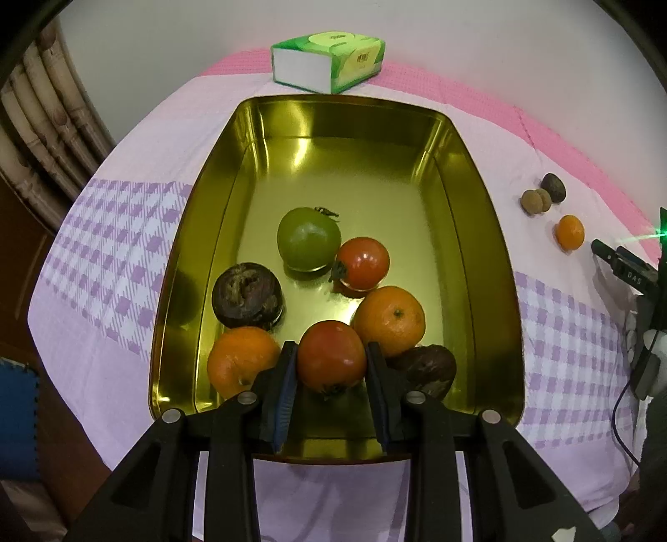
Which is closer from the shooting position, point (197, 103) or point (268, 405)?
point (268, 405)

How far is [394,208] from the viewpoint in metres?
0.182

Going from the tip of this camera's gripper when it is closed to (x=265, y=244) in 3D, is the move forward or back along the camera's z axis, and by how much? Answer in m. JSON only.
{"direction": "forward", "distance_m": 0.035}

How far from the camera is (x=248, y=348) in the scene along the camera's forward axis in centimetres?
10.8

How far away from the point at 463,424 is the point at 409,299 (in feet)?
0.239

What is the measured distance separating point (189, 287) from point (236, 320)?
0.034 metres

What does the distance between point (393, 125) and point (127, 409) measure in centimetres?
30.3

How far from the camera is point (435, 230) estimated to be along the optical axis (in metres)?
0.178

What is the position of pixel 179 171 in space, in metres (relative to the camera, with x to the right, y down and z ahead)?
(-0.142, -0.104, 0.191)

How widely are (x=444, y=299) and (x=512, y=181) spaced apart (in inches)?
7.13

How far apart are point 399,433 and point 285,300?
0.345 feet

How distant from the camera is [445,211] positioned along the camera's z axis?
0.185m

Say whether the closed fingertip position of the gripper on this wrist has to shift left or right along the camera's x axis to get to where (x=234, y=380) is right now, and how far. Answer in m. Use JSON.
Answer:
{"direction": "left", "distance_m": 0.043}

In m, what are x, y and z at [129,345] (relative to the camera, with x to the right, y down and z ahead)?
(-0.141, 0.042, 0.134)

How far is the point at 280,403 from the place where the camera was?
0.255 ft

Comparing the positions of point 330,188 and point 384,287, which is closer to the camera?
point 384,287

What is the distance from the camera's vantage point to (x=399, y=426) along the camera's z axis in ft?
0.223

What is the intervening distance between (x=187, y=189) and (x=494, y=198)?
27.4 cm

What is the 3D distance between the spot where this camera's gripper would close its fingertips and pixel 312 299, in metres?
0.037

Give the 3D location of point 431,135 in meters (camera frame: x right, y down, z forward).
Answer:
(0.088, -0.132, 0.188)

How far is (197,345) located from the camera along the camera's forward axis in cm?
13.4

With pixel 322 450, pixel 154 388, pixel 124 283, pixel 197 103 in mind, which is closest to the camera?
pixel 154 388

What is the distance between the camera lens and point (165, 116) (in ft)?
0.774

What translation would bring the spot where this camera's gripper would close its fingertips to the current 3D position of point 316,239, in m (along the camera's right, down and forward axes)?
(-0.008, -0.058, 0.006)

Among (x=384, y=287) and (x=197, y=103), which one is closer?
(x=384, y=287)

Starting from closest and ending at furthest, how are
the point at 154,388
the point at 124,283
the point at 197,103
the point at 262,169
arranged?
1. the point at 154,388
2. the point at 124,283
3. the point at 262,169
4. the point at 197,103

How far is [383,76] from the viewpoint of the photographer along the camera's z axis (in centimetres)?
28.5
